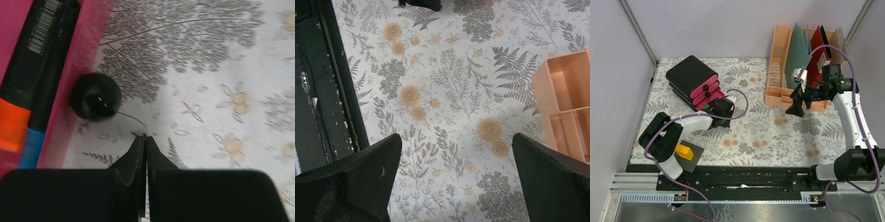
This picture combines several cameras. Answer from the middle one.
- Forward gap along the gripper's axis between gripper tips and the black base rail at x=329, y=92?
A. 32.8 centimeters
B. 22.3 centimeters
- B
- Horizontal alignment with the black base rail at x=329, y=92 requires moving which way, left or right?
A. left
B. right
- A
